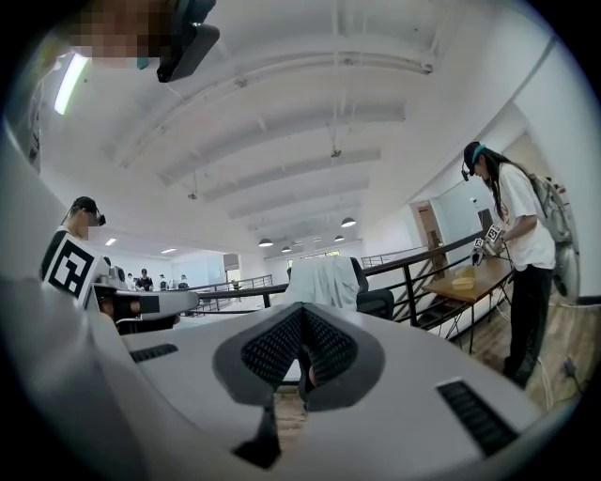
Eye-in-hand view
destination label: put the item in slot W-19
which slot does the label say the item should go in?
slot W-19

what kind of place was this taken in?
it's a bright indoor space with white walls and a high white ceiling, like an open office or workshop.

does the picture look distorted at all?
yeah, it has a strong fisheye look with curved lines and dark corners.

How far away does the point seen at (378, 302) sit from the point where this was shot? [m] Digits only.
0.48

Range to the black railing seen at (410, 285)? [m] Digits only.
1.16

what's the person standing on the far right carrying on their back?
it's a greyish backpack.

